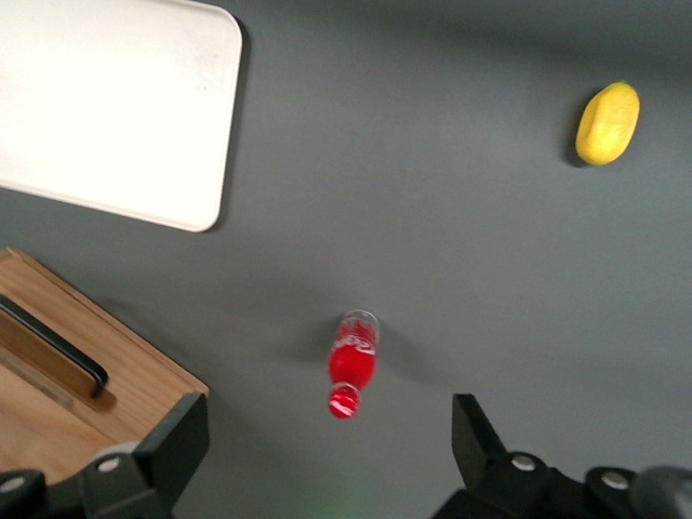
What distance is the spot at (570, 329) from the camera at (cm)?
55.3 cm
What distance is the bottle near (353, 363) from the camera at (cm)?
44.0 cm
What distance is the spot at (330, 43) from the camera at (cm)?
48.7 cm
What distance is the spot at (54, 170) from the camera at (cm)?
54.8 cm
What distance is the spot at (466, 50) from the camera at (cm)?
47.8 cm
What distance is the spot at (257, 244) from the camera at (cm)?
55.6 cm
